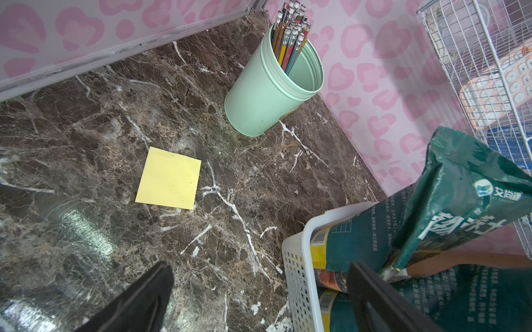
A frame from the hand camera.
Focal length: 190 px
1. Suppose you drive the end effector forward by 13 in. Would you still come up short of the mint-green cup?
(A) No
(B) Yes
(A) No
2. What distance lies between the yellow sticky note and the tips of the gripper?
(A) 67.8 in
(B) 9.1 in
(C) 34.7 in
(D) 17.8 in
(B) 9.1 in
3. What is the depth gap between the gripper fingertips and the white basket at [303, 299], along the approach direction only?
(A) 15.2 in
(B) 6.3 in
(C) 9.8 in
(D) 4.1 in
(D) 4.1 in
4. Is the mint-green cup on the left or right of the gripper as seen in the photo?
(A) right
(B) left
(A) right
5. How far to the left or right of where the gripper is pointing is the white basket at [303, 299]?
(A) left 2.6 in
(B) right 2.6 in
(B) right 2.6 in
